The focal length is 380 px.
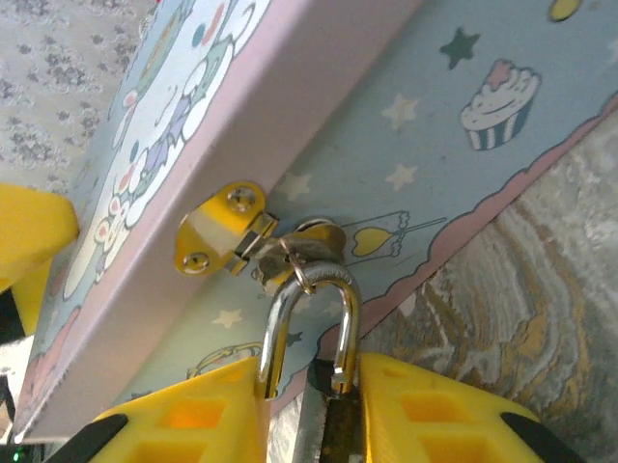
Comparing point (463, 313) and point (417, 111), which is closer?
point (417, 111)

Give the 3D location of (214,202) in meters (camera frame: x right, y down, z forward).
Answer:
(-0.017, -0.005, 0.068)

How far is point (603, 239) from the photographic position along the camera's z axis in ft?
0.26

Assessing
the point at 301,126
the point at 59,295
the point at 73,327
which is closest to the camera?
the point at 301,126

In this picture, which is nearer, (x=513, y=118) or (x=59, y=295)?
(x=513, y=118)

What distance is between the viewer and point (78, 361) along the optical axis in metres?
0.08

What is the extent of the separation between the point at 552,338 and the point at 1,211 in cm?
14.6

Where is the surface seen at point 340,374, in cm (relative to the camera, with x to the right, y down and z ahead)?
(0.7, 3.4, 9.0)

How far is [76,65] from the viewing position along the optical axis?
516 mm

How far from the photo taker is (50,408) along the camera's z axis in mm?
91

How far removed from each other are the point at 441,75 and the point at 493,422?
62mm

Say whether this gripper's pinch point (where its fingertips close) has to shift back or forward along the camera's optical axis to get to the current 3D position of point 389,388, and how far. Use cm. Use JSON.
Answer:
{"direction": "back", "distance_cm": 2.1}

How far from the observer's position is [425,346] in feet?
0.33

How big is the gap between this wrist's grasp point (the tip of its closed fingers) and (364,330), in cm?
2.8

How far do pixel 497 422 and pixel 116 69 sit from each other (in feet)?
2.07

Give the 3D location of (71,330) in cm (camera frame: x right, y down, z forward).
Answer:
(-5.8, 2.4, 9.0)

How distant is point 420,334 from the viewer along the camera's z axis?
10.4 centimetres

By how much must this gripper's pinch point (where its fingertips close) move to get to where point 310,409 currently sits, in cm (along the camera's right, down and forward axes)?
(-0.1, 1.2, 0.7)

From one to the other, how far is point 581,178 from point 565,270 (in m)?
0.02

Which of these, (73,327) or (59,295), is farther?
(59,295)

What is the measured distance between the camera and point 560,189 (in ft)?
0.29

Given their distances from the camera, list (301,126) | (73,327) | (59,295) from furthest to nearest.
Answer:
(59,295), (73,327), (301,126)

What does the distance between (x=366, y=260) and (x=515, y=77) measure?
5.2 cm

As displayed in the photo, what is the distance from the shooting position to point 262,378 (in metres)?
0.08

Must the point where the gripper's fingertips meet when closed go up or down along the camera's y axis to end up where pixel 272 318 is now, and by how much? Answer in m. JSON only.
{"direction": "up", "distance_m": 0.017}

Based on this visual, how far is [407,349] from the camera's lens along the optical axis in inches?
4.13

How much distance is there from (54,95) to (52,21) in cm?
9.3
